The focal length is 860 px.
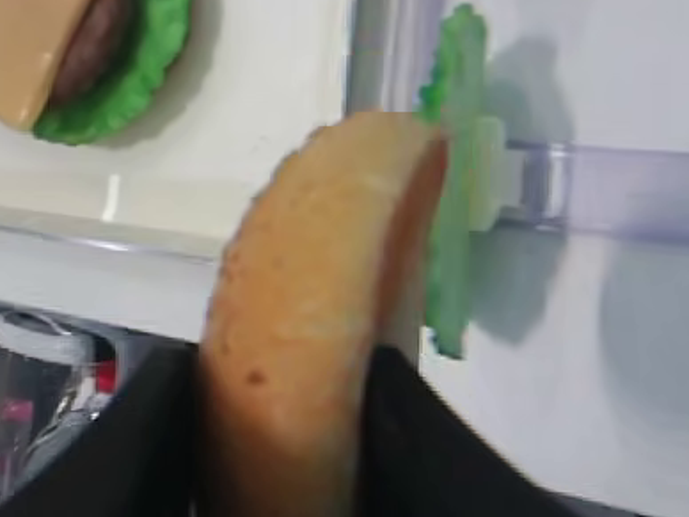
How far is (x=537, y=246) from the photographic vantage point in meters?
0.342

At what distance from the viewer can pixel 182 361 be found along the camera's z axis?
11.2cm

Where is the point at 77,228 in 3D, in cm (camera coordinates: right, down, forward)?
(-12.7, -1.4, 40.3)

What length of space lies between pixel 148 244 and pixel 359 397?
0.990 ft

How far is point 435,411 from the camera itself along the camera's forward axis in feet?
0.326

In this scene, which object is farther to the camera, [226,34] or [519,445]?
[226,34]

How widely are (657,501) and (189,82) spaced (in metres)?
0.257

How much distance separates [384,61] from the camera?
36.4 cm

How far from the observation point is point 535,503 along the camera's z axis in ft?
0.267

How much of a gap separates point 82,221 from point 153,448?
0.339 metres

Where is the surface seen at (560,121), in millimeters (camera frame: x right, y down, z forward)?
(83, -53, 341)

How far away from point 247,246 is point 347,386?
0.91 inches

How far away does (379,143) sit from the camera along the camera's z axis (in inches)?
4.71

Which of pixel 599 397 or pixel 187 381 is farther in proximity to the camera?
pixel 599 397

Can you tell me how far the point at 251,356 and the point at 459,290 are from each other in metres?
0.209

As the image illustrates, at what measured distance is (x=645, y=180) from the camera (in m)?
0.330

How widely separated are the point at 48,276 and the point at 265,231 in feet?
1.115

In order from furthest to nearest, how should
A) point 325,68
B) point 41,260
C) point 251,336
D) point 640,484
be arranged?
point 41,260
point 325,68
point 640,484
point 251,336

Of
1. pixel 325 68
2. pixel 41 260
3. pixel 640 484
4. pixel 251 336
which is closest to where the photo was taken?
pixel 251 336

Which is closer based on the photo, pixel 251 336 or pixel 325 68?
pixel 251 336

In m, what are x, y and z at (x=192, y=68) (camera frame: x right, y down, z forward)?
(-0.070, -0.088, 0.392)

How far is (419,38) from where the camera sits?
1.180ft

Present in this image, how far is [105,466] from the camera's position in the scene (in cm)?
8.4
